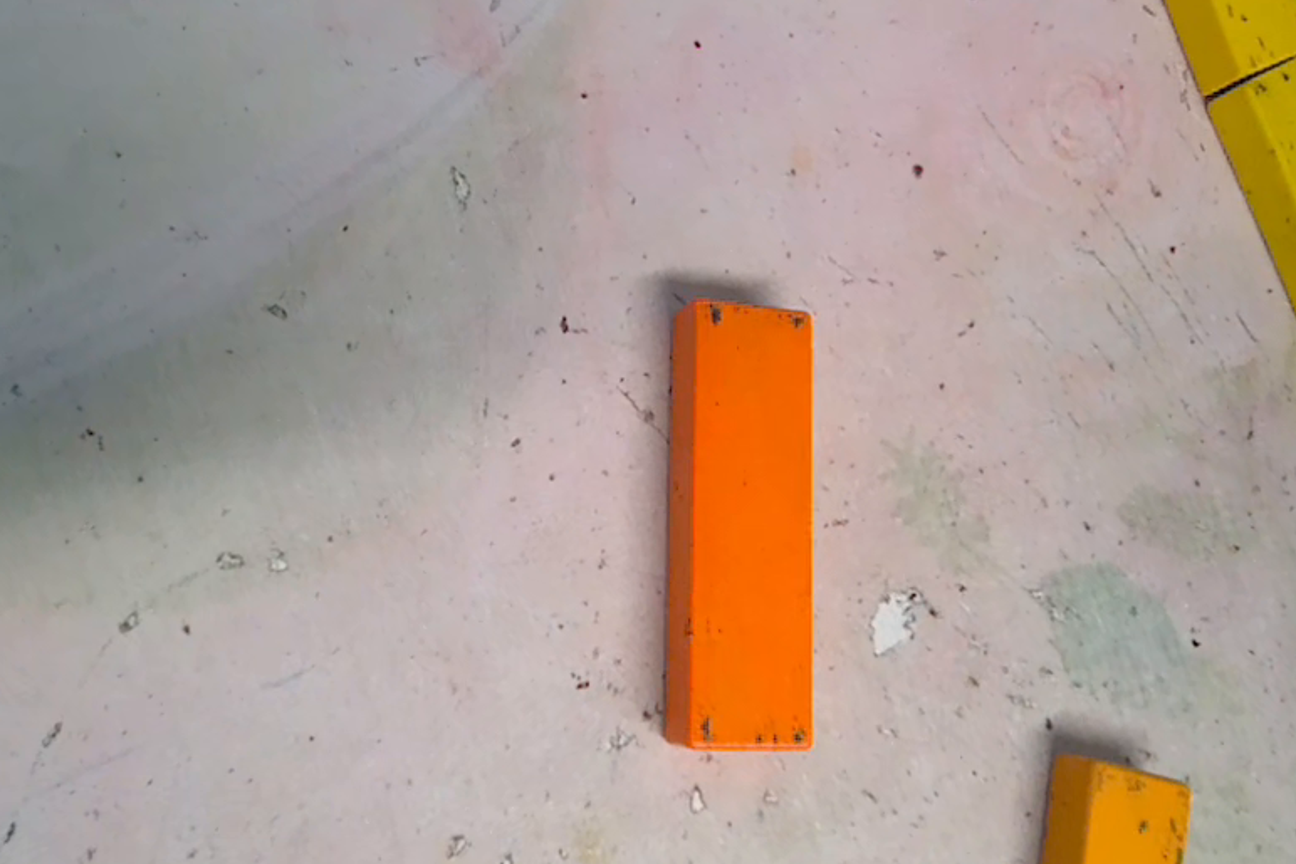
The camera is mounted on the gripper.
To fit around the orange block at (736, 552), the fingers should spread 0.031 m.
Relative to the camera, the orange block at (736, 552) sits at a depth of 0.237 m.
